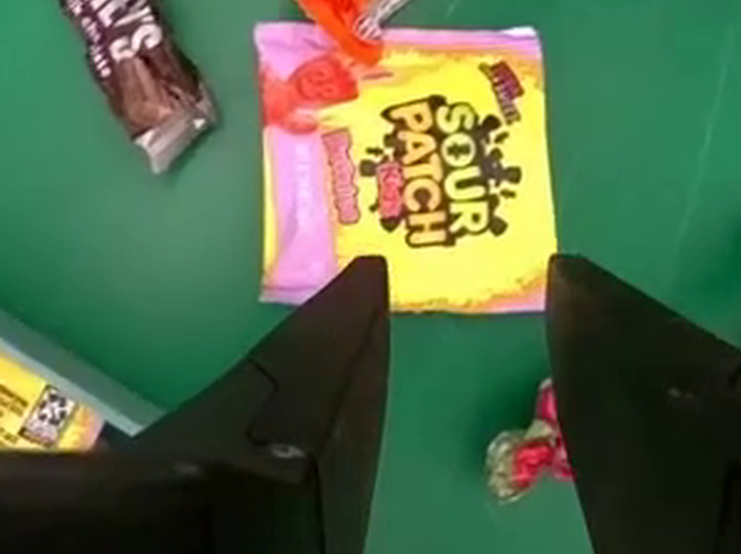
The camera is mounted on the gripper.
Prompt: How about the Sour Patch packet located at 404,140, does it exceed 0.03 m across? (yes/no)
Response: yes

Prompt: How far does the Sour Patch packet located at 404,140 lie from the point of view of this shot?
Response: Roughly 211 mm from the viewpoint.

